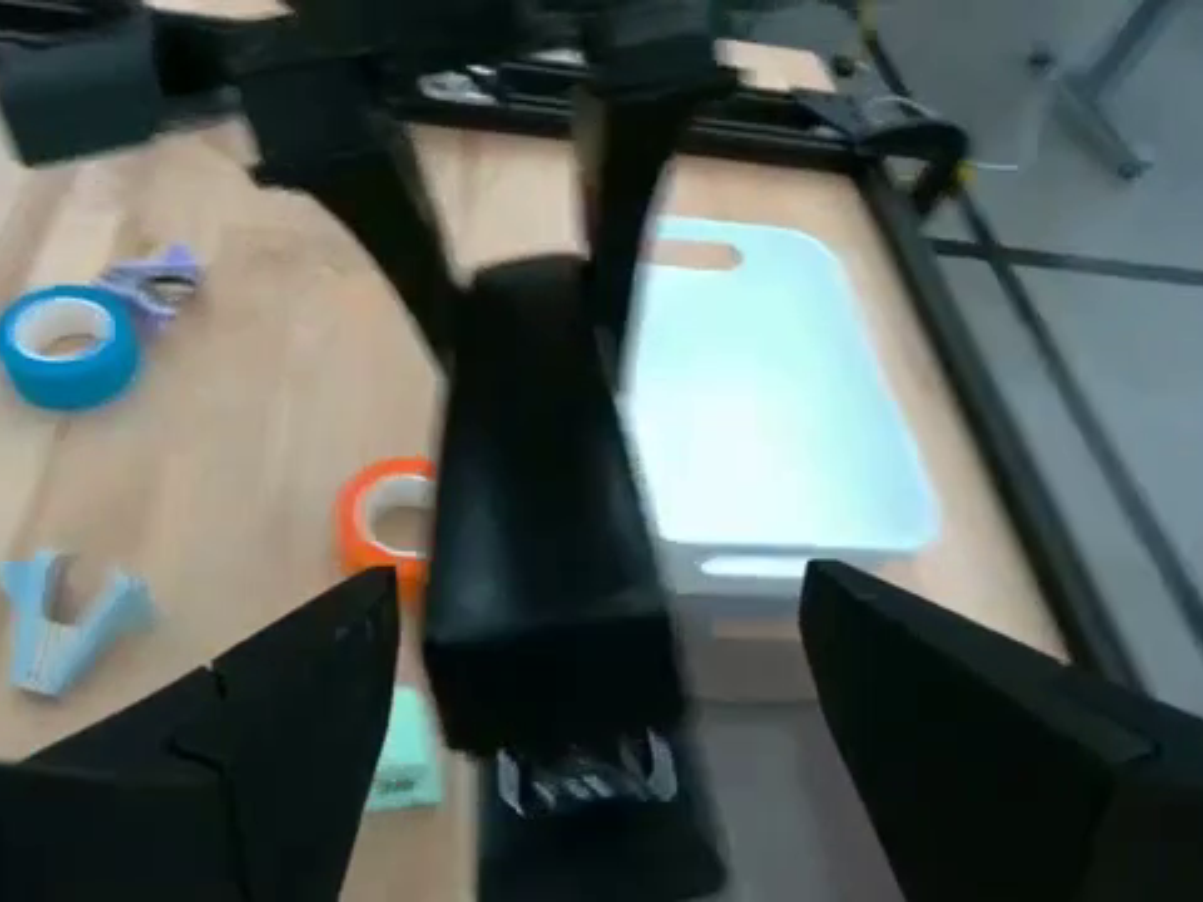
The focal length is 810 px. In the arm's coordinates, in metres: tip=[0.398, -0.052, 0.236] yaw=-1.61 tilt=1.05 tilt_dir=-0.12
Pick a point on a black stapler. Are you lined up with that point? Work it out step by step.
Black stapler: at (530, 502)
Spot straight below the gripper: (597, 592)
Error right in the picture ≈ -0.010 m
Error up in the picture ≈ 0.010 m
Picture right, in the arm's axes = (cos(yaw), sin(yaw)) = (cos(-1.61), sin(-1.61)) = (-0.039, -0.999)
Picture up, in the arm's axes = (-sin(yaw), cos(yaw)) = (0.999, -0.039)
Move = error right × picture right + error up × picture up = -0.010 × (-0.039, -0.999) + 0.010 × (0.999, -0.039) = (0.010, 0.010) m
Goal = tip + move = (0.398, -0.052) + (0.010, 0.010) = (0.408, -0.042) m
Length of the move = √(0.010² + 0.010²) = 0.014 m
Lined up (within 0.02 m)? 0.014 < 0.02, so yes
